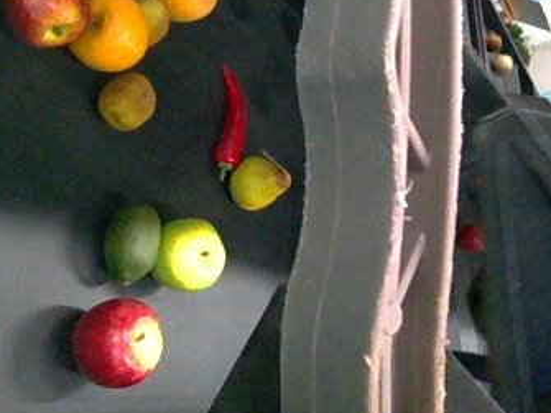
**Question:** Compute the depth of the spot at x=426, y=395 in camera coordinates. In m, please.
**Answer:** 0.069

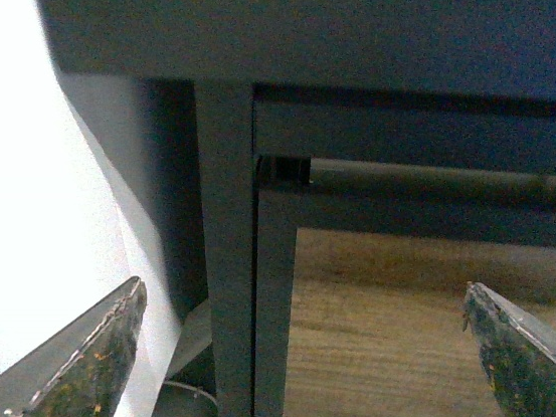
**Question:** Compute the depth of the spot at x=549, y=337 in camera coordinates. In m, please.
**Answer:** 0.079

